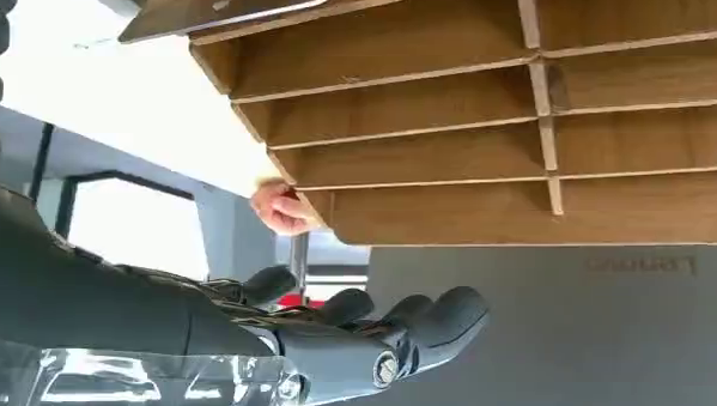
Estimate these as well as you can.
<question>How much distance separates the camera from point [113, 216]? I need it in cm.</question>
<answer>~301.9 centimetres</answer>
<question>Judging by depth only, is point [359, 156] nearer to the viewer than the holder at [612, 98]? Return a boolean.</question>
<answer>False</answer>
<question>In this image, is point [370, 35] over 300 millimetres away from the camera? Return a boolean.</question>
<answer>False</answer>
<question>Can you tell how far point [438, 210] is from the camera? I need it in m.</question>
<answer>~0.207 metres</answer>
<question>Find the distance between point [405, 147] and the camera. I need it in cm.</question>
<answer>~18.9 centimetres</answer>
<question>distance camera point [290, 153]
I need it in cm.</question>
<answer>~20.0 centimetres</answer>
